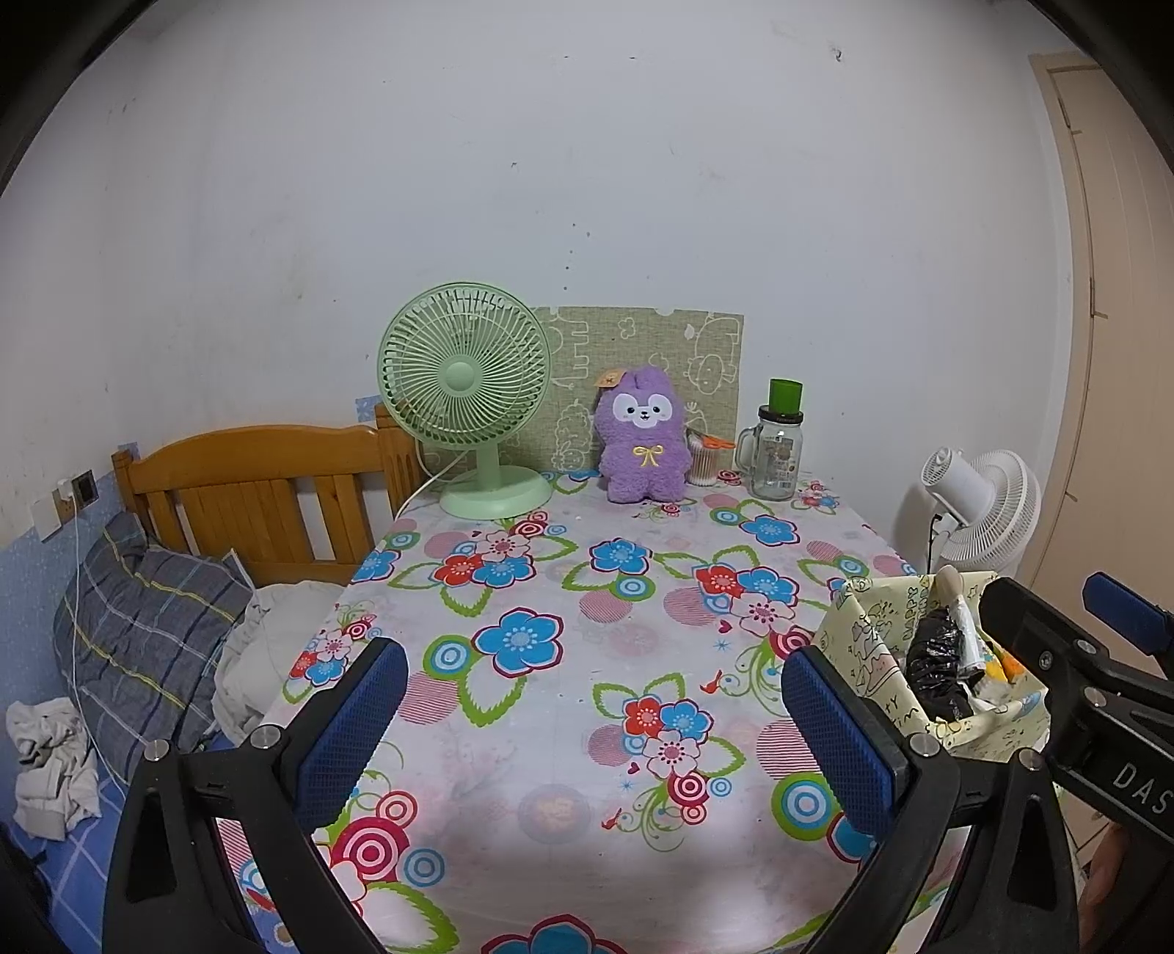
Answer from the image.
> Which half, bottom or top, does the black plastic-wrapped roll occupy after the frame is given a three-quarter turn clockwise? Format: JSON
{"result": "top"}
> Which is nearer the right edge of the frame, the purple plush or the black plastic-wrapped roll? Format: JSON
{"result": "the black plastic-wrapped roll"}
> Switching sharp focus from the green fan to the black plastic-wrapped roll, should the focus distance move nearer or farther? Format: JSON
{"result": "nearer"}
